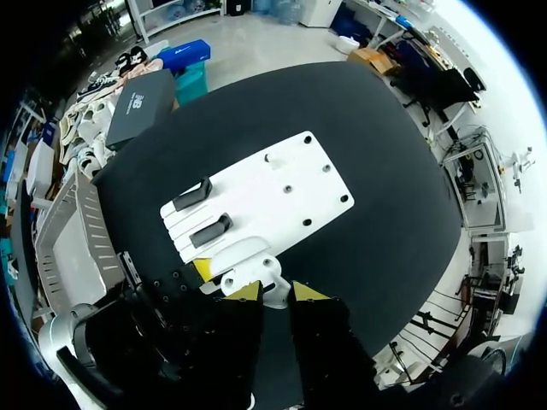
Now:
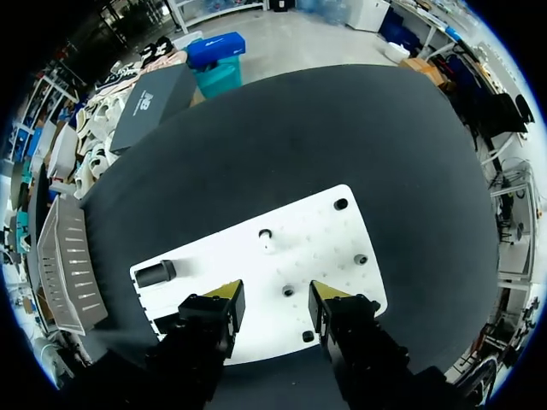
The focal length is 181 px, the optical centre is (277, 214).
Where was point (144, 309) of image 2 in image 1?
[173, 242]
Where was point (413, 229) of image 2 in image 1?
[357, 155]
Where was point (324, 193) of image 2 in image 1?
[295, 136]
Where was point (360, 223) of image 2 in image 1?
[321, 149]
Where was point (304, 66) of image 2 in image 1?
[261, 66]
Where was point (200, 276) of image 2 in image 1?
[230, 190]
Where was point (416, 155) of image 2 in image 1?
[352, 115]
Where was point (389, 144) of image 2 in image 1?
[332, 110]
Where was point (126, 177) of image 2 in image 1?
[150, 146]
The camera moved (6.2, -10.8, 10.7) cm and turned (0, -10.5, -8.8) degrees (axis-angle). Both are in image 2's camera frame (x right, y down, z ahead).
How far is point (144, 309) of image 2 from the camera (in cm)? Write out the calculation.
In image 1: (173, 242)
Lens distortion: too large to triangulate
Estimated depth ≈ 17.8 cm
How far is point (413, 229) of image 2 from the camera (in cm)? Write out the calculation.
In image 1: (357, 155)
Lens distortion: too large to triangulate
Estimated depth ≈ 17.9 cm
